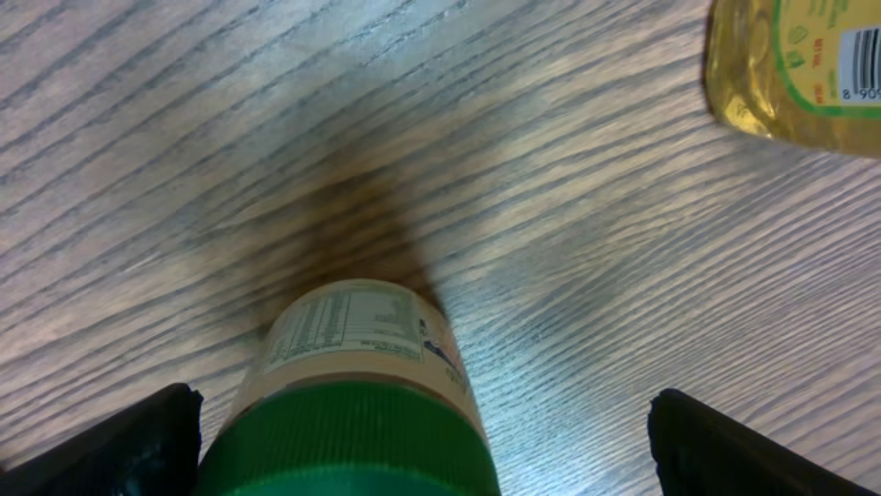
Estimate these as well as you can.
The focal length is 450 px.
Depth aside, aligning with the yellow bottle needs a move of 9.6 centimeters to the right and 7.0 centimeters up.
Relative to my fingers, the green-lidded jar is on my left.
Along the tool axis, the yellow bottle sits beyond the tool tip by 5.9 centimeters.
